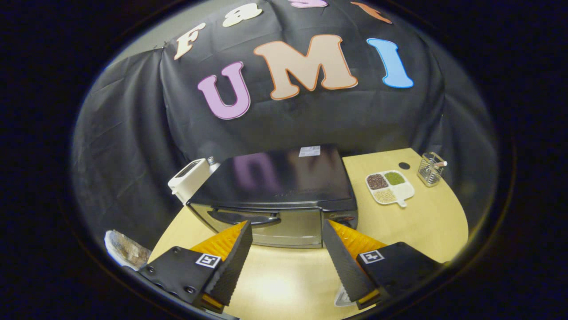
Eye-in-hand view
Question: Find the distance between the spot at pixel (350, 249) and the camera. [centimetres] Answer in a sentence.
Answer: In camera coordinates, the spot at pixel (350, 249) has a depth of 8.1 centimetres.

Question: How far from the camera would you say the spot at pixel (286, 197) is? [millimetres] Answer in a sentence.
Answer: Seen from the camera, the spot at pixel (286, 197) lies at a depth of 221 millimetres.

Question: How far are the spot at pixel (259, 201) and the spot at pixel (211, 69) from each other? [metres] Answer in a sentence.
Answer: The distance from the spot at pixel (259, 201) to the spot at pixel (211, 69) is 0.732 metres.

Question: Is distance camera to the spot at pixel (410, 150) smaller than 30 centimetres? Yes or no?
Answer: No

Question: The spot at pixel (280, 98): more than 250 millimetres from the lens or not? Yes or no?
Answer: Yes

